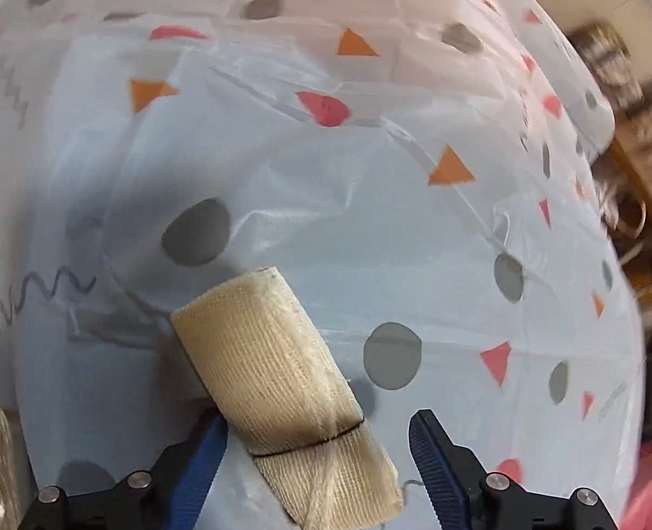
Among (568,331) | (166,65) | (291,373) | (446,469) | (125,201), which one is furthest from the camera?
(568,331)

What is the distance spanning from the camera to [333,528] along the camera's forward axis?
89 mm

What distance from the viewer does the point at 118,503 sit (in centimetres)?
5.2

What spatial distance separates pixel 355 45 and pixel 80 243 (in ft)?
0.667

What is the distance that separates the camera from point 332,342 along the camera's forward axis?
141mm

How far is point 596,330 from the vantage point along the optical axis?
23.5cm

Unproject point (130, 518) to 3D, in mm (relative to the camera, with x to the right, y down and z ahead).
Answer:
(-44, 54, 48)

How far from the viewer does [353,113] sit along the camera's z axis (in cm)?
17.2

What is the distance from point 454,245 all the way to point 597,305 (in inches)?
8.34

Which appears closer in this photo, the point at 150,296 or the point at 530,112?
the point at 150,296

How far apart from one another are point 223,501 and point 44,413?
0.083 metres

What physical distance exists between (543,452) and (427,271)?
0.543ft

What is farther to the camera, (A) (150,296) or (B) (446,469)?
(A) (150,296)

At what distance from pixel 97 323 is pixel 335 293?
0.102 m

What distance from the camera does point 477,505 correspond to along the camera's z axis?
5.9 centimetres

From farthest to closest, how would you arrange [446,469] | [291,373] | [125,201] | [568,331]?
[568,331]
[125,201]
[291,373]
[446,469]

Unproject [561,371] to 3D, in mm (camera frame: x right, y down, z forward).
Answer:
(183, 72, 199)

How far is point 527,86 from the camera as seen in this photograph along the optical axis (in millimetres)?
209

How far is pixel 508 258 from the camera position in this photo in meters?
0.196

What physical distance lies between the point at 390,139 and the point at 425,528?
207mm

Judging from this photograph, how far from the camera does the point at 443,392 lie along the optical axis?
15.5 centimetres

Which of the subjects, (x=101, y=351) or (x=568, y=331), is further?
(x=568, y=331)

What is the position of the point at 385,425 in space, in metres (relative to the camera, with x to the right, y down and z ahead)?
(0.028, 0.073, 0.139)
